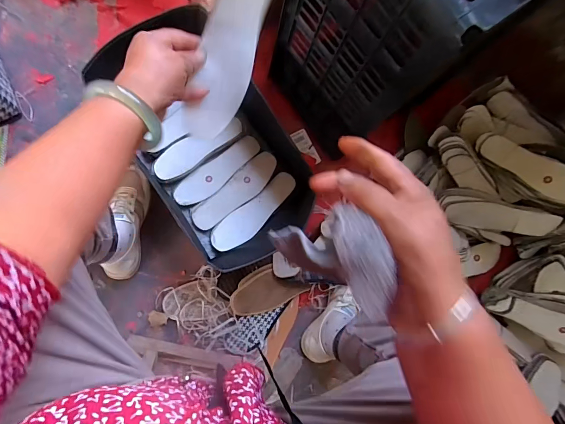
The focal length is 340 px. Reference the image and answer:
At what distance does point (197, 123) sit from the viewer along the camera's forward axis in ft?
1.341

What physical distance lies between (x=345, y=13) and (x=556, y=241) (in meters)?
0.694

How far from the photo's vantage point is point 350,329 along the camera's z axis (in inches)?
23.92

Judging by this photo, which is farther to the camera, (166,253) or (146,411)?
(166,253)

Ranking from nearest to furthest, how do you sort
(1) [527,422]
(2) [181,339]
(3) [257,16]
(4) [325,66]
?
(1) [527,422]
(3) [257,16]
(4) [325,66]
(2) [181,339]

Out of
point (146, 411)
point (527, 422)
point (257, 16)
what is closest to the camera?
point (146, 411)

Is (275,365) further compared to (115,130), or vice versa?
(275,365)

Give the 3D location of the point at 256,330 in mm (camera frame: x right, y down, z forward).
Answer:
(-60, 258, 731)

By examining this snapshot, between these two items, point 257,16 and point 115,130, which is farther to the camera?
point 257,16

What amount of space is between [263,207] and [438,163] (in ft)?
1.402

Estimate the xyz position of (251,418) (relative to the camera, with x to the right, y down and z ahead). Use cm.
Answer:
(-2.3, 15.1, 24.5)

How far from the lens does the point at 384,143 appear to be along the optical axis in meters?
0.849

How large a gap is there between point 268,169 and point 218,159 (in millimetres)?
118

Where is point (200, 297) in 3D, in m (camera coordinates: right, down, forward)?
(-0.180, 0.186, 0.723)

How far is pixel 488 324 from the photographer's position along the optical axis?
241 millimetres

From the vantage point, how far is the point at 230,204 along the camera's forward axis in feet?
2.520

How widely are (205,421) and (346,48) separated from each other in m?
0.553

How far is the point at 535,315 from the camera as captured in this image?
799 mm

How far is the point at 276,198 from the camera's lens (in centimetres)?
76.9

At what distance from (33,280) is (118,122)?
0.135 metres

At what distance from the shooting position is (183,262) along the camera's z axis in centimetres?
73.5

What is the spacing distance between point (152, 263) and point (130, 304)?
0.099 meters

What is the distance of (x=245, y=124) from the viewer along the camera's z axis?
784mm
